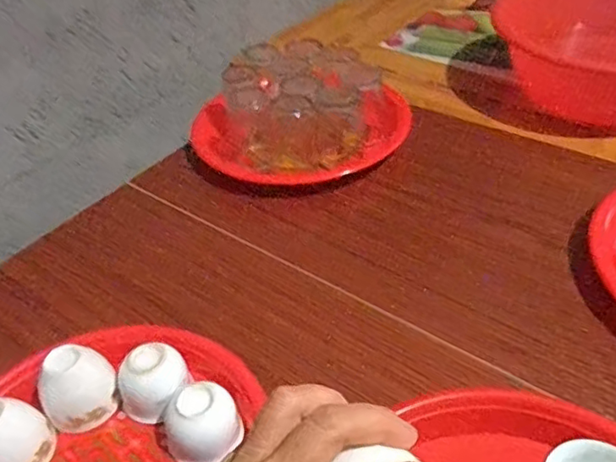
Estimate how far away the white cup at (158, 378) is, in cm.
43.3
